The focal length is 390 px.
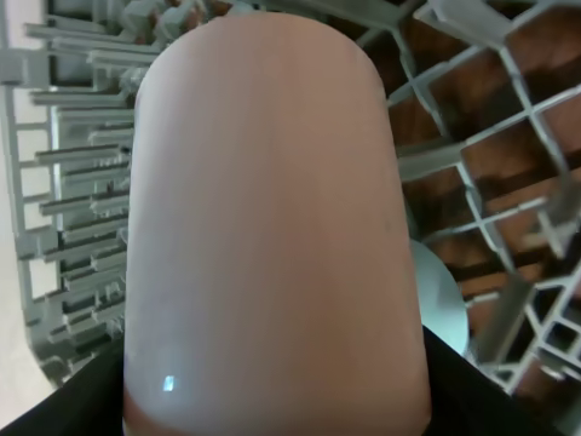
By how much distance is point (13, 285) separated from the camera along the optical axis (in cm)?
56.3

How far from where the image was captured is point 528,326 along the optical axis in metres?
0.19

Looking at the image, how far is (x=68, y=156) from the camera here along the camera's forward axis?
1.249 feet

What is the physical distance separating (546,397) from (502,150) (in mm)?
126

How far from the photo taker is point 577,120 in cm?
16.5

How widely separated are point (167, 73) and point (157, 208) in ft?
0.11

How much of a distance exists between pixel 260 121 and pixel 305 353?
0.04 metres

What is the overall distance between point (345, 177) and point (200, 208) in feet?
0.09

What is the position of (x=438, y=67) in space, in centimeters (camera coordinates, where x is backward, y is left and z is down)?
(-18.5, -7.0, -7.1)

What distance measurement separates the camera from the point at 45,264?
0.44 meters

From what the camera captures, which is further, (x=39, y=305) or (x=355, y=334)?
(x=39, y=305)

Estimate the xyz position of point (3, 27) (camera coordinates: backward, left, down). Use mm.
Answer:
(-327, 246, -163)

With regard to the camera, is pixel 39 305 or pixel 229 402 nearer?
pixel 229 402

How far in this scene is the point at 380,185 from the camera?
0.08 metres

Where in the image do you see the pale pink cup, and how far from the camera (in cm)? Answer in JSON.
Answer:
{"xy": [275, 206], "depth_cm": 7.0}

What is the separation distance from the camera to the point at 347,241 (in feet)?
0.23

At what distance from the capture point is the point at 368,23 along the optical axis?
200mm

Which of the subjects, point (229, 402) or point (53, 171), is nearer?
point (229, 402)
